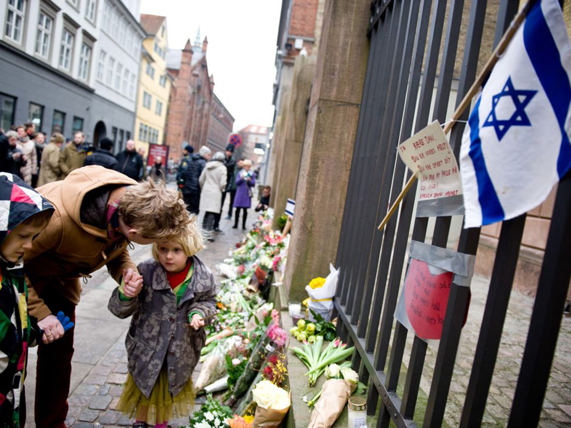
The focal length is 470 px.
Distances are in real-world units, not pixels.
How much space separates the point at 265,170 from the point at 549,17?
29.3 m

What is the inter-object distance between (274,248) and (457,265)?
5097mm

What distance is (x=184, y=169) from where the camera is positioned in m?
10.8

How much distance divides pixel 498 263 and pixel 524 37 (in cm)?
62

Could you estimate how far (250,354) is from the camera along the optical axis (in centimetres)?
391

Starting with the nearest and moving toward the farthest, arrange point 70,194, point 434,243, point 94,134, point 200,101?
point 434,243, point 70,194, point 94,134, point 200,101

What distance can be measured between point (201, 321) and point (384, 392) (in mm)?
1189

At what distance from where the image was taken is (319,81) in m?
3.80

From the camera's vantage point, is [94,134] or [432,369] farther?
[94,134]

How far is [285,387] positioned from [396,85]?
77.8 inches

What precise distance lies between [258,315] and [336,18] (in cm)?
281

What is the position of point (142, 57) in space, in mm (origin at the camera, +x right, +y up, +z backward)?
(-11818, 12874, -38312)

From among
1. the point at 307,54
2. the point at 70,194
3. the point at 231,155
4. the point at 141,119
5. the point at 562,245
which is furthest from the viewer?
the point at 141,119

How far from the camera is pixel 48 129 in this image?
21.6 metres

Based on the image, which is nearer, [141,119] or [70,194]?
[70,194]

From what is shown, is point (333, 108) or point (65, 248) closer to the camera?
point (65, 248)

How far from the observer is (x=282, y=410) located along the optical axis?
2572 millimetres

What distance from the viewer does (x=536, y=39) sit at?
3.87 feet

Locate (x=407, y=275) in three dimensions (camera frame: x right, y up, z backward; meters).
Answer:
(0.52, -0.26, -1.99)

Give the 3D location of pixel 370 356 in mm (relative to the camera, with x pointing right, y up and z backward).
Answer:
(462, -772, -2514)

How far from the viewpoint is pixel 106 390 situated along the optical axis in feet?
11.8

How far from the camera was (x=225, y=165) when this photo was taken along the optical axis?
1254 centimetres

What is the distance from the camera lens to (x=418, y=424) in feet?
7.32
